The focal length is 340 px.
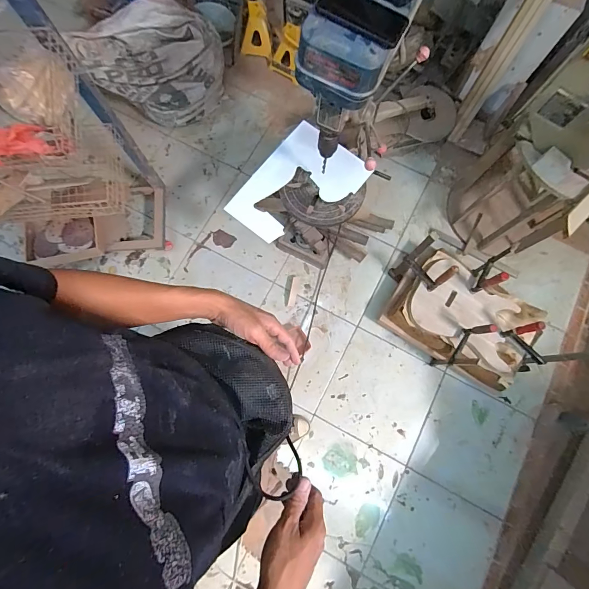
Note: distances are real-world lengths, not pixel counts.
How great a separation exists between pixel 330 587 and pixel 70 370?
1.465 metres

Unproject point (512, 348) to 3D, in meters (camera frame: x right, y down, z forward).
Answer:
(0.825, 0.203, 1.303)

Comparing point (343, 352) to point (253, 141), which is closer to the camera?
point (343, 352)

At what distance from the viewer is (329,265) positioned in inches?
59.21

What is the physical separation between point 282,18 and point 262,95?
48.9 centimetres

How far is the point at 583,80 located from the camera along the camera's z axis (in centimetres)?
85.8

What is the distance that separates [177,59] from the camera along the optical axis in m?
1.374

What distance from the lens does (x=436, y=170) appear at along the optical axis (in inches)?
64.62

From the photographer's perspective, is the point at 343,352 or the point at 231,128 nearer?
the point at 343,352

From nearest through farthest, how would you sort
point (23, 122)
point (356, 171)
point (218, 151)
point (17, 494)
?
point (17, 494), point (23, 122), point (356, 171), point (218, 151)

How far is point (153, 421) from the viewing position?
27.3 cm

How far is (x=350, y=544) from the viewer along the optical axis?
1268mm

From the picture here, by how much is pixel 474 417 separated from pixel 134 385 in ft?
4.717

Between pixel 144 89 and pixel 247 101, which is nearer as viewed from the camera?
pixel 144 89

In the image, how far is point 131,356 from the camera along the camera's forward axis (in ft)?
0.911

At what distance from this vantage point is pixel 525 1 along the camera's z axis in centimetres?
118.0

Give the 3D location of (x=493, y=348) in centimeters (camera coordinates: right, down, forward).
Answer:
(73.5, 20.0, 127.5)

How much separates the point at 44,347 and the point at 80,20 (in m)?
2.163

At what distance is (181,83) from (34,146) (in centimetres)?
90.2

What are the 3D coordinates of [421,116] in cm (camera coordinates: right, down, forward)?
(54.7, -76.9, 147.5)

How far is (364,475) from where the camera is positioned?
1.327m

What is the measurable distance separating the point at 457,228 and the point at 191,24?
53.78 inches

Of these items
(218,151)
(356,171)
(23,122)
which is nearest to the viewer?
(23,122)
